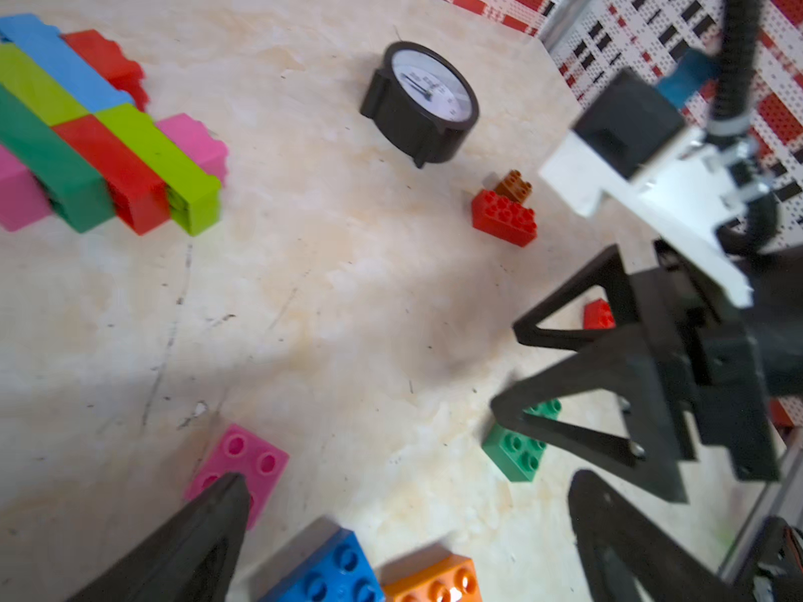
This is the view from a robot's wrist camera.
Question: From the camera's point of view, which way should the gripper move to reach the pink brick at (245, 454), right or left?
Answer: Left.

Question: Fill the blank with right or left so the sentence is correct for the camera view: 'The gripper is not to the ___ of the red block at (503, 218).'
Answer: Right.

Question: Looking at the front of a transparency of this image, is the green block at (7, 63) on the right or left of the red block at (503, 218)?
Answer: Left.

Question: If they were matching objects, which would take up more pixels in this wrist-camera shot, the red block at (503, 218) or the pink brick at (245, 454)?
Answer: The pink brick.

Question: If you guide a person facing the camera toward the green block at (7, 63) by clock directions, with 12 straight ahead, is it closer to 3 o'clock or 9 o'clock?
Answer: 3 o'clock.

